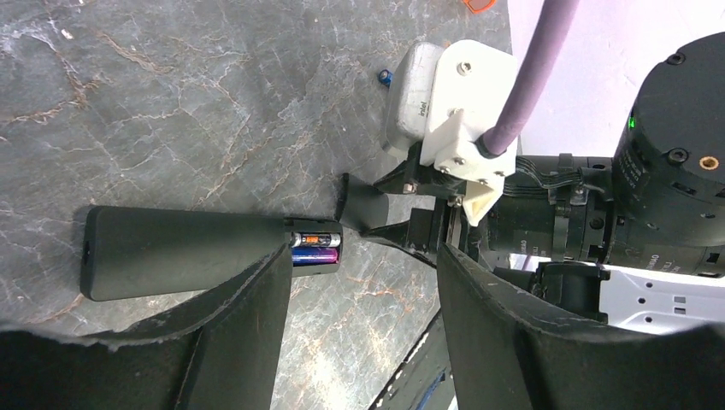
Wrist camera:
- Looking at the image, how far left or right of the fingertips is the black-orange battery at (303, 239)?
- left 0.04 m
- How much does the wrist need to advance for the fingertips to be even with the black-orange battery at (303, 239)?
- about 0.05 m
